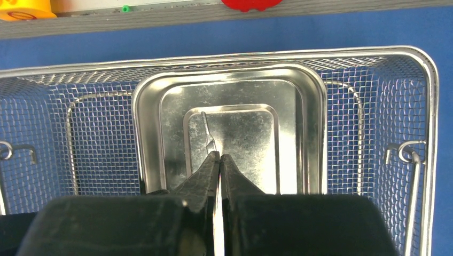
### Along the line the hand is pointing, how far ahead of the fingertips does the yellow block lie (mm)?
166 millimetres

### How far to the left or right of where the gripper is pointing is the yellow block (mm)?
Left by 203 millimetres

